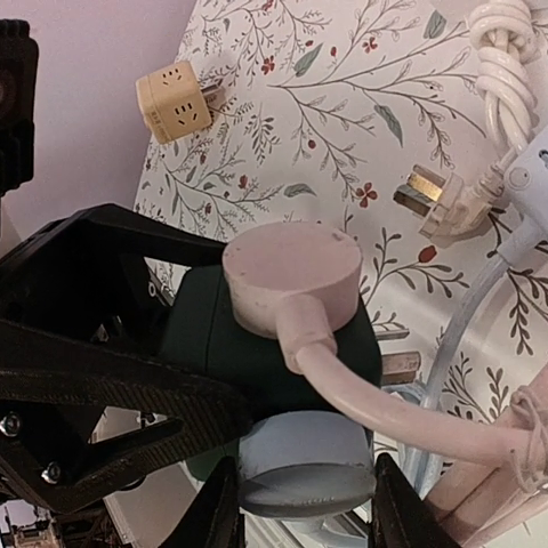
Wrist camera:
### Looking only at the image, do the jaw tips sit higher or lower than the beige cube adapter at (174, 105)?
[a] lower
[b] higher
[a] lower

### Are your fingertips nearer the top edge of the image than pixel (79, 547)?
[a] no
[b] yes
[b] yes

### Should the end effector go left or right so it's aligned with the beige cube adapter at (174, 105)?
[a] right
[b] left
[b] left

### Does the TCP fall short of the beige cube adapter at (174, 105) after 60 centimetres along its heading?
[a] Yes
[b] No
[b] No

